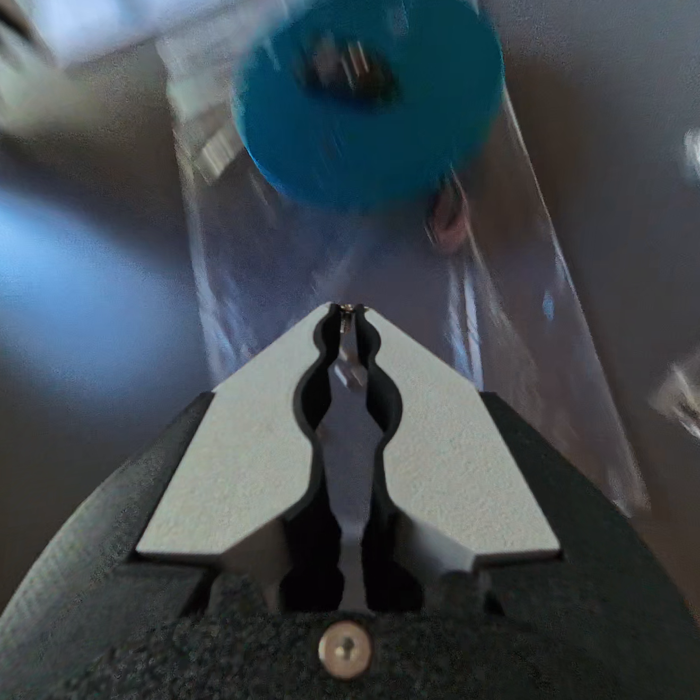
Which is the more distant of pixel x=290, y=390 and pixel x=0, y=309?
pixel x=0, y=309
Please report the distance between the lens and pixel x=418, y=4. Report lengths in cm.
19.7
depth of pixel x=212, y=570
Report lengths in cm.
6.2
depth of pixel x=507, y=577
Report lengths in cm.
6.0
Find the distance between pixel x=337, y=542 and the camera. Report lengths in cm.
18.5
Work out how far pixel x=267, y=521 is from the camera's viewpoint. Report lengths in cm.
6.8
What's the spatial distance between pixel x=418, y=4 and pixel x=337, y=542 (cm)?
24.5
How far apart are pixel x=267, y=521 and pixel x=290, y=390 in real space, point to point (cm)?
3.4
